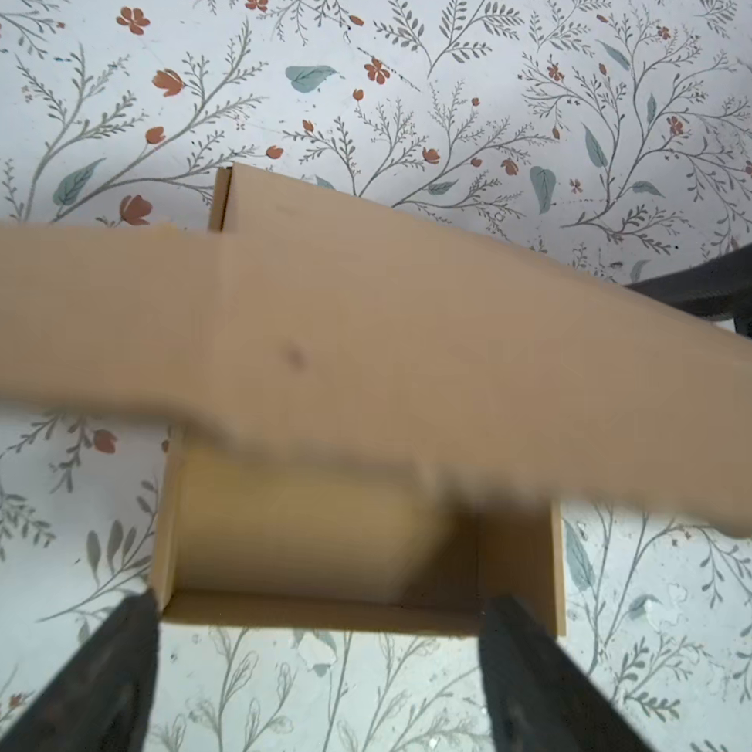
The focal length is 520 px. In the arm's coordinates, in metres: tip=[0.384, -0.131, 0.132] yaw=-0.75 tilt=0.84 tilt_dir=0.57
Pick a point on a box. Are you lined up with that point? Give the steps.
Box: at (287, 543)
Spot straight below the gripper: (244, 567)
Gap right in the image ≈ 0.018 m
Gap up in the image ≈ 0.009 m
Image right, in the arm's axes = (cos(yaw), sin(yaw)) = (cos(-0.75), sin(-0.75)) = (0.732, -0.682)
Image up, in the arm's axes = (-sin(yaw), cos(yaw)) = (0.682, 0.732)
Move = gap right · image right + gap up · image up = 0.018 · (0.732, -0.682) + 0.009 · (0.682, 0.732) = (0.019, -0.006) m
Goal = tip + move = (0.384, -0.131) + (0.019, -0.006) = (0.403, -0.137) m
Distance to move = √(0.019² + (-0.006)²) = 0.01992 m
Lined up (within 0.02 m)? 0.01992 < 0.02, so yes
